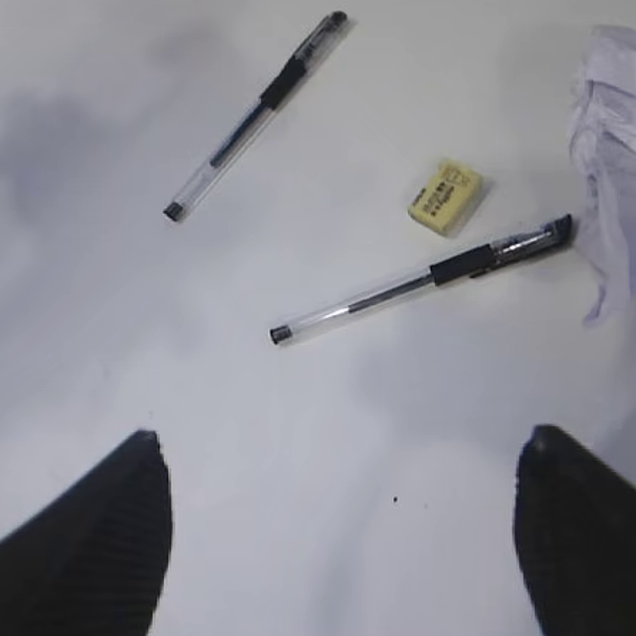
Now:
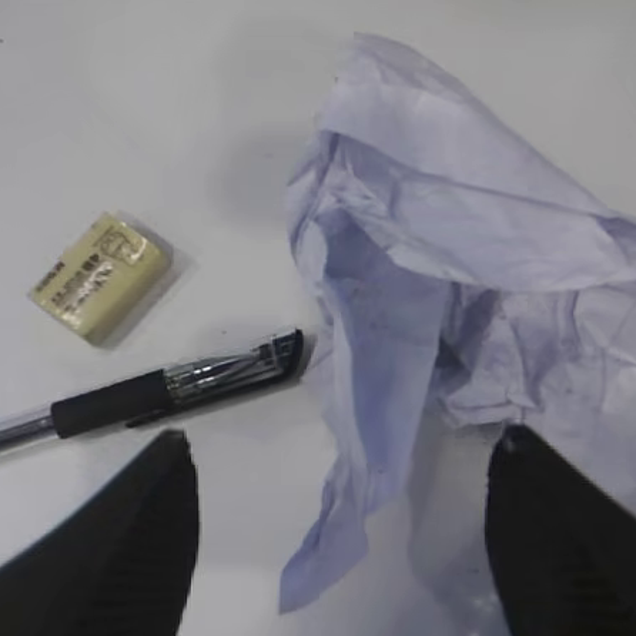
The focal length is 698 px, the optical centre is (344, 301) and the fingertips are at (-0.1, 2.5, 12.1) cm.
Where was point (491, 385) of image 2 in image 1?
out of view
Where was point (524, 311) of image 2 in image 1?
out of view
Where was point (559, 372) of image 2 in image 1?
out of view
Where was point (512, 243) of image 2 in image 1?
out of view
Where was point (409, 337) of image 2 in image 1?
out of view
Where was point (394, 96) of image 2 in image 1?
[625, 57]
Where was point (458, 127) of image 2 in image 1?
out of view
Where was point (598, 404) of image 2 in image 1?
out of view
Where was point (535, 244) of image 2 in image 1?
out of view
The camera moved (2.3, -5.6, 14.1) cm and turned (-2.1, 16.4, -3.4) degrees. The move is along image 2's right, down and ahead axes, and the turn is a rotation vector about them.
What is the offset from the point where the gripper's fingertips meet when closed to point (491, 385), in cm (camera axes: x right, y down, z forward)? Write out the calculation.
Same point in image 1: out of view, so can't triangulate
Estimated depth: about 18.0 cm
Right of the camera = (x - centre x) * depth / focal length = (491 - 344) * 18.0 / 698 = 3.8 cm
Down from the camera = (y - centre y) * depth / focal length = (385 - 301) * 18.0 / 698 = 2.2 cm
From the fingertips = (right, down, depth) - fingertips = (3.8, 2.2, 18.0) - (-0.1, 2.5, 12.1) = (3.9, -0.3, 5.9) cm
Between the fingers? no
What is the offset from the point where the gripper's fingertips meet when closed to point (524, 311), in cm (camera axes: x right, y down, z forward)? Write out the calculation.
Same point in image 1: out of view, so can't triangulate
Estimated depth: about 19.4 cm
Right of the camera = (x - centre x) * depth / focal length = (524 - 344) * 19.4 / 698 = 5.0 cm
Down from the camera = (y - centre y) * depth / focal length = (311 - 301) * 19.4 / 698 = 0.3 cm
From the fingertips = (right, down, depth) - fingertips = (5.0, 0.3, 19.4) - (-0.1, 2.5, 12.1) = (5.1, -2.2, 7.3) cm
Between the fingers? no
